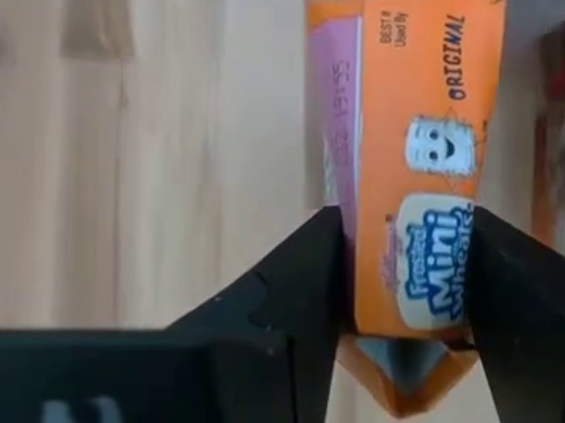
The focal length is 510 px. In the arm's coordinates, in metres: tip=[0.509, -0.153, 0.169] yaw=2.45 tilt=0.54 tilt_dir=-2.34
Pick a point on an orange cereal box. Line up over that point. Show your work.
Orange cereal box: at (409, 172)
Where the gripper would land: (399, 229)
Offset right in the picture: about -0.002 m
Offset up in the picture: about 0.010 m
Picture right, in the arm's axes = (cos(yaw), sin(yaw)) = (cos(2.45), sin(2.45)) = (-0.770, 0.638)
Picture up, in the arm's axes = (-sin(yaw), cos(yaw)) = (-0.638, -0.770)
Move = offset right * picture right + offset up * picture up = -0.002 * (-0.770, 0.638) + 0.010 * (-0.638, -0.770) = (-0.005, -0.009) m
Target = tip + move = (0.509, -0.153) + (-0.005, -0.009) = (0.504, -0.162) m
Length of the move = sqrt((-0.005)^2 + (-0.009)^2) = 0.010 m
Lined up to begin with (within 0.02 m)? 0.010 < 0.02, so yes
